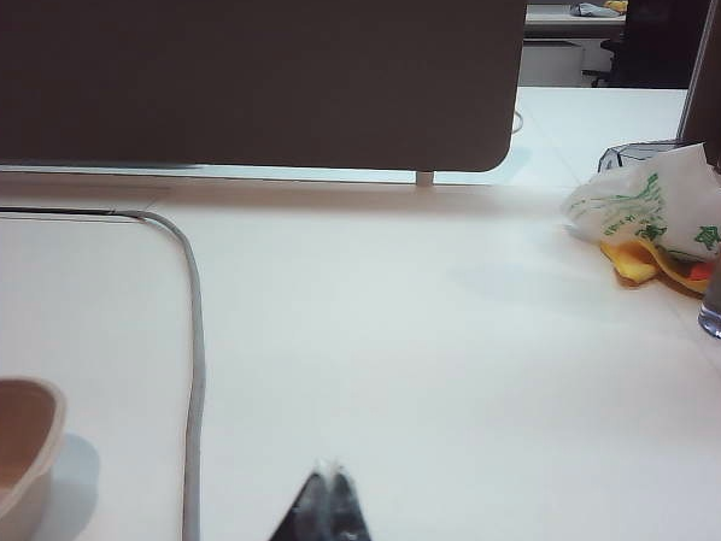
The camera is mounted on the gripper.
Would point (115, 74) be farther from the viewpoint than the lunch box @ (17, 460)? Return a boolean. True
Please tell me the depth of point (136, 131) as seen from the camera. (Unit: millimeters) Estimated at 691 mm.
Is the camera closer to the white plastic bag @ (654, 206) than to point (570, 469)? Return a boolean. False
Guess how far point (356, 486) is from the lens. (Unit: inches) That's 11.5 in.
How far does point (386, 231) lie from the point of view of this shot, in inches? 23.4 in.
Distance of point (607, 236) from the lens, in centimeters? 53.1 cm, roughly.
